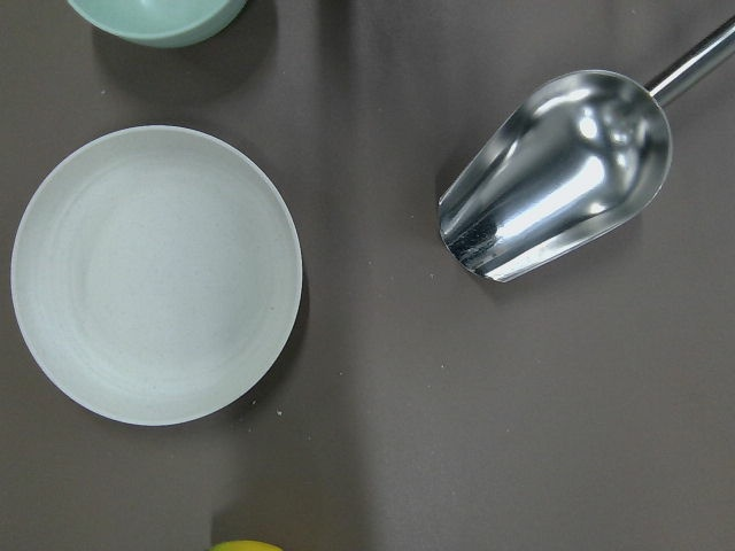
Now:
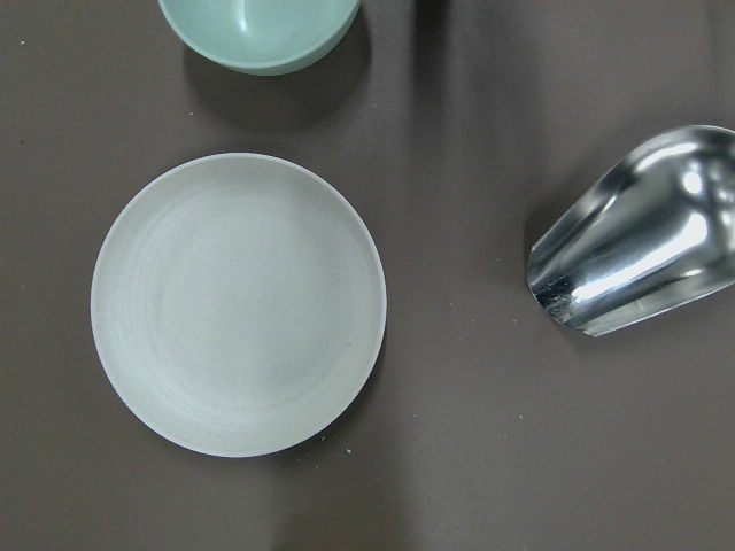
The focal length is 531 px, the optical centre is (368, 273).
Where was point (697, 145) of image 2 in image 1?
[590, 91]
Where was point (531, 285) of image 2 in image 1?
[443, 236]
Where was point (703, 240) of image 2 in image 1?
[601, 182]
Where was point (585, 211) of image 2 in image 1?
[489, 159]
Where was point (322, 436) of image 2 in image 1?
[251, 400]
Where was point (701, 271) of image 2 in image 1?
[601, 211]
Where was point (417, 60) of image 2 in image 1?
[322, 25]
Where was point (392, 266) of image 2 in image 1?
[310, 230]
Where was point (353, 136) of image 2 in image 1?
[264, 104]
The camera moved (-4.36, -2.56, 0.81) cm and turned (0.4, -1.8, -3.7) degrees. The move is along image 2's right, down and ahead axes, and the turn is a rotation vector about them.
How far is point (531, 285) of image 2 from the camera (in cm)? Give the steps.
In image 1: (443, 236)
Lens distortion: small
Without the rotation = (443, 236) rotated by (-0.4, 1.8, 3.7) degrees = (462, 245)
Disparity in x = 462 − 531 = -69 px
Pixels from centre = 462 − 368 = 94 px
Depth = (focal length × move right − pixels from centre × move ahead) ÷ disparity = (531 × (-4.36) − 94 × 0.81) ÷ (-69) = (-2315.16 − 76.14) ÷ (-69) = -2391.3 ÷ (-69) = 34.7 cm
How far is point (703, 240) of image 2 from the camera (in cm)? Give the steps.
In image 1: (601, 182)
Lens distortion: small
Without the rotation = (601, 182) rotated by (-0.4, 1.8, 3.7) degrees = (626, 200)
Disparity in x = 626 − 703 = -77 px
Pixels from centre = 626 − 368 = 258 px
Depth = (focal length × move right − pixels from centre × move ahead) ÷ disparity = (531 × (-4.36) − 258 × 0.81) ÷ (-77) = (-2315.16 − 208.98) ÷ (-77) = -2524.14 ÷ (-77) = 32.8 cm
